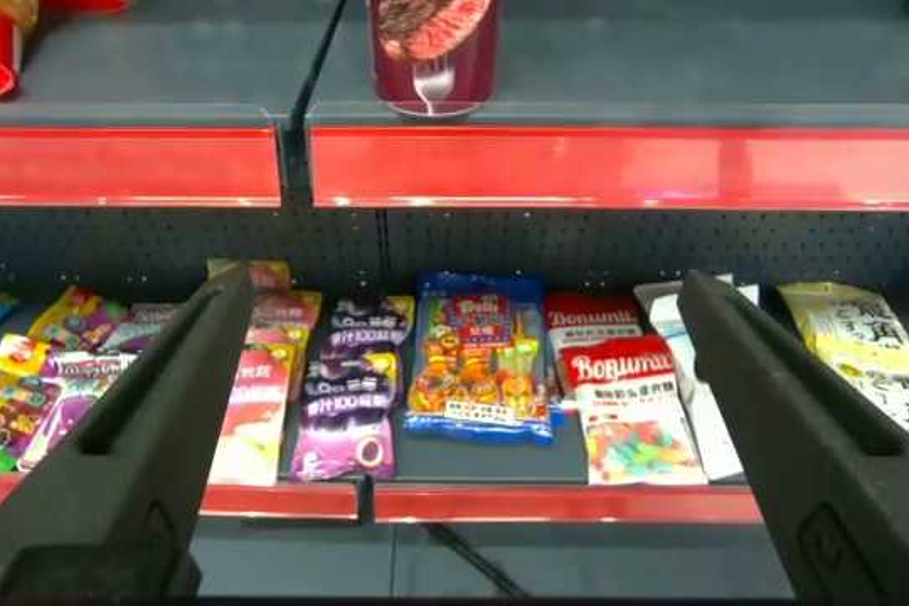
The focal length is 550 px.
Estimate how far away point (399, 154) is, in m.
0.284
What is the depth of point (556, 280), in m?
0.782
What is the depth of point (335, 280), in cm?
78.7
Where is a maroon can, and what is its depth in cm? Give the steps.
Pixel: (435, 34)
Edges: (374, 58), (495, 58)
Apparent span = 495 - 374 = 121 px
Real span: about 6.1 cm
Depth = focal length * real span / apparent span = 550 * 6.1 / 121 = 27.7 cm
